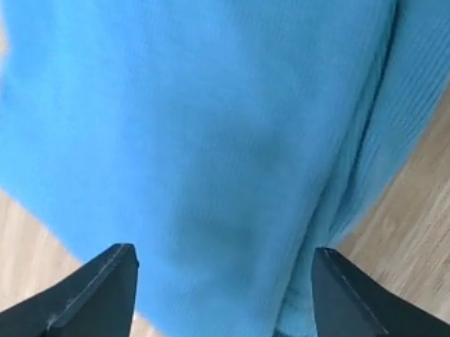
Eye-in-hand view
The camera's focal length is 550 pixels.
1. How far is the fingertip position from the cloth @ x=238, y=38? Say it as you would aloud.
Three inches.
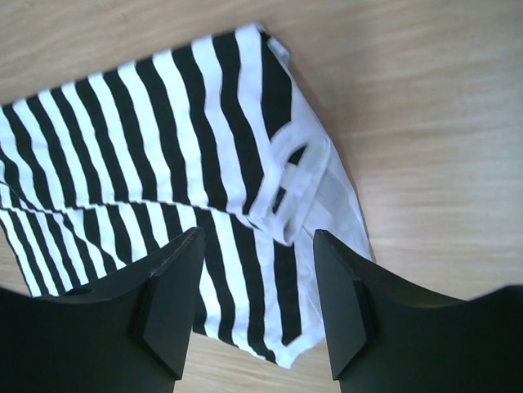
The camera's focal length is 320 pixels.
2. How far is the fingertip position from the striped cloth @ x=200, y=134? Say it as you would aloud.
Five inches.
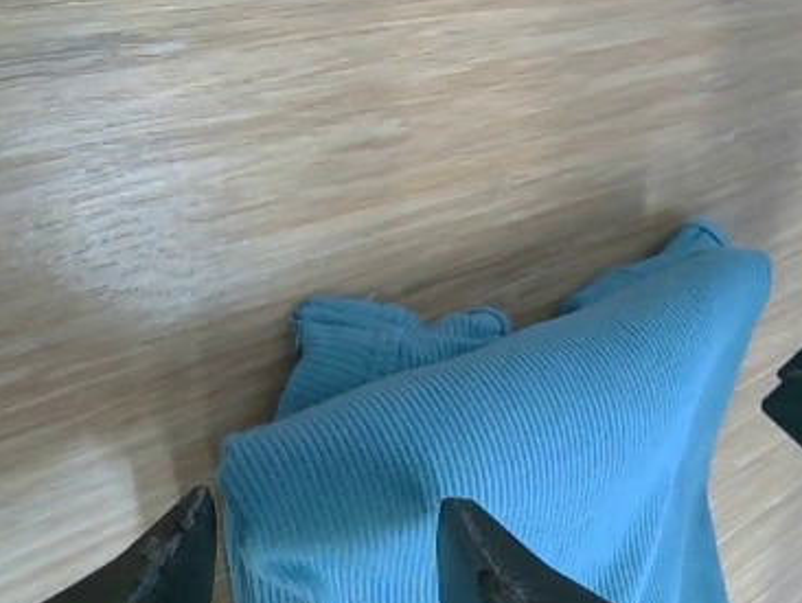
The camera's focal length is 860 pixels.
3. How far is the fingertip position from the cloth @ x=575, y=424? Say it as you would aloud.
Two inches.
